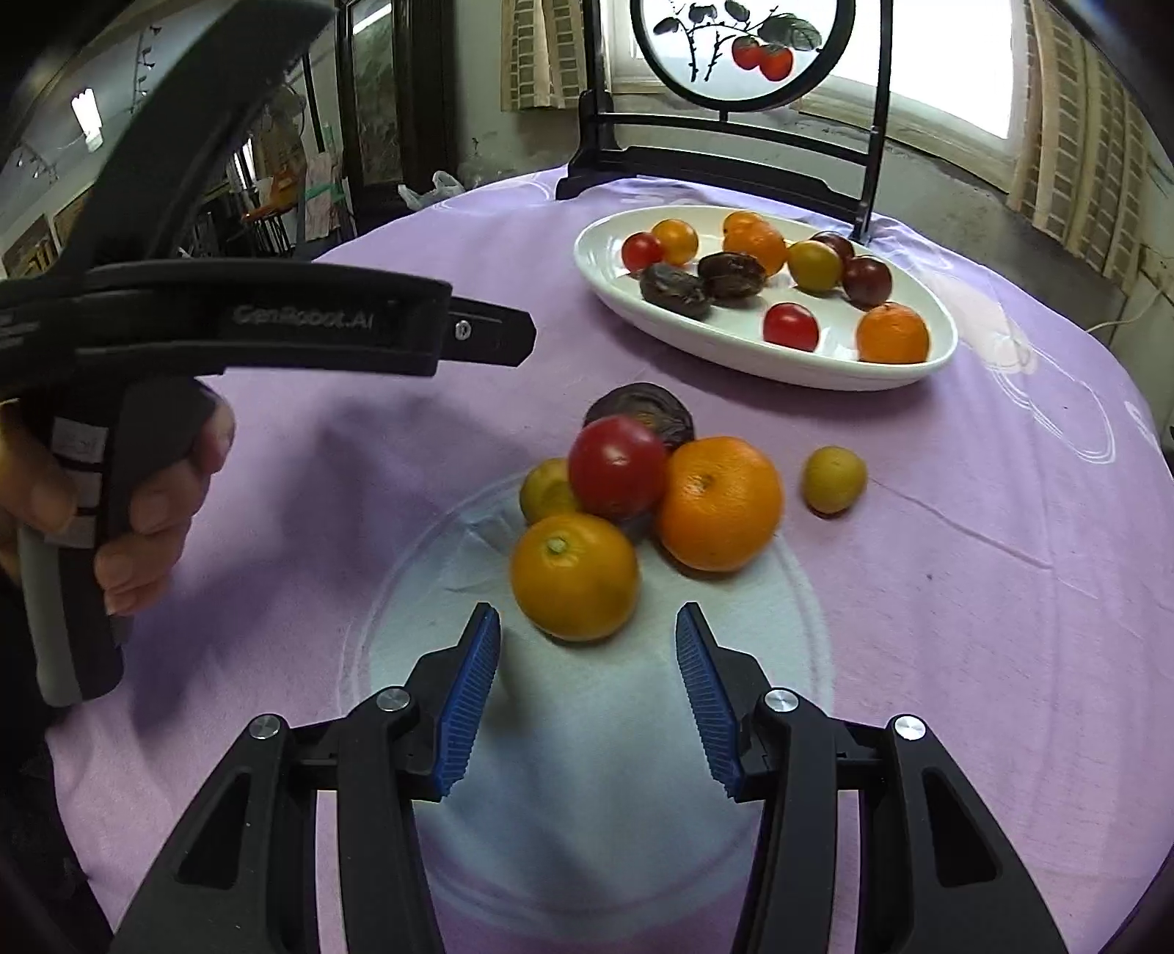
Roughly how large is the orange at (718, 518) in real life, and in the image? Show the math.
True size ≈ 4.3 cm
Edge pixels: (707, 571), (736, 438)
Apparent size = √((736 - 707)² + (571 - 438)²) = 136 px
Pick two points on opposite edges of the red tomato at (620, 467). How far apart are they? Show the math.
True size ≈ 2.8 cm
Edge pixels: (568, 467), (666, 467)
Apparent size = 666 - 568 = 98 px
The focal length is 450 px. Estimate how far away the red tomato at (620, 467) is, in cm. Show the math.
Distance = focal length × true size / apparent size = 450 × 2.8 / 98 = 12.9 cm
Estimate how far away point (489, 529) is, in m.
0.16
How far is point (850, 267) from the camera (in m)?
0.24
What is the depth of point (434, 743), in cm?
6.7
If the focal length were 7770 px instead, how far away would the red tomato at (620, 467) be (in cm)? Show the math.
Distance = focal length × true size / apparent size = 7770 × 2.8 / 98 = 222.0 cm
